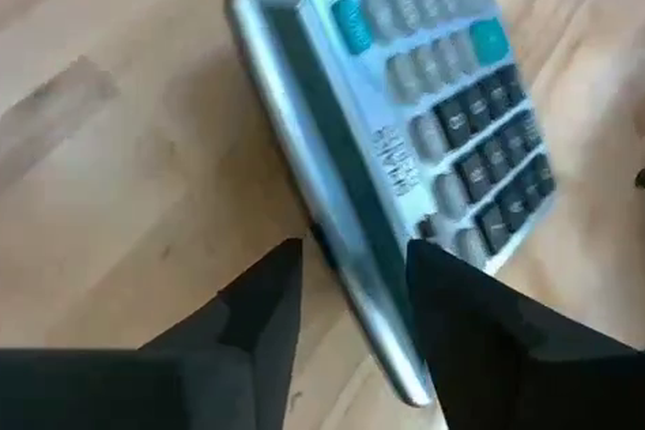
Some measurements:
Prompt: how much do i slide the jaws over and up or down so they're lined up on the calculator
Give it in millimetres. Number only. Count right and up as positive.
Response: (2, 48)

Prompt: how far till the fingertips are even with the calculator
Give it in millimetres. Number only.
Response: 22

